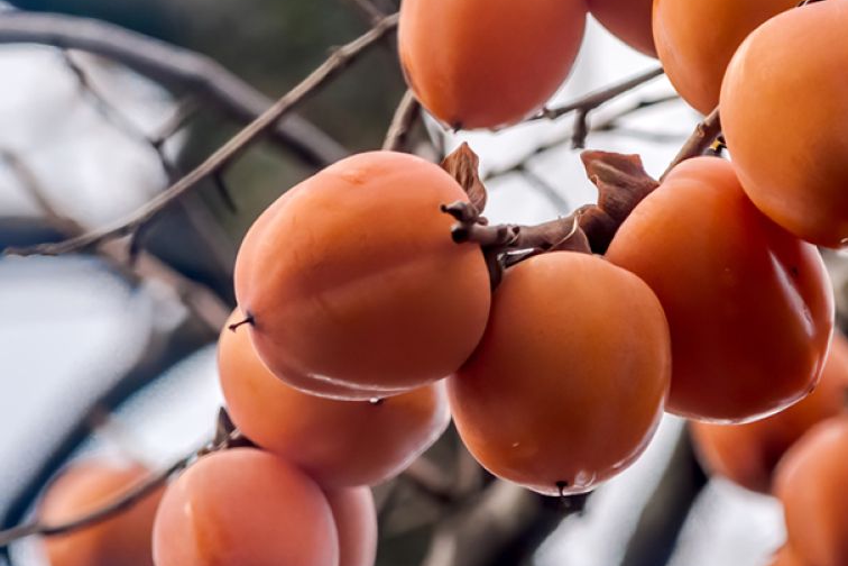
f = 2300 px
Tell me the distance from the viewpoint to the ripe persimmon at (728, 294). Reply in plain English.
The depth is 22.5 inches.
Is the spot at pixel (356, 321) in front of the spot at pixel (326, 447), as seen from the camera? Write 1 for yes and 0 for no.
1
What is the Euclidean distance between the spot at pixel (683, 71) and the ripe persimmon at (728, 294)? Reply in plain English.
They're about 2.8 inches apart.
How far is the spot at pixel (683, 71) from where the picture was taken? Reply in plain English.
That's 24.0 inches.
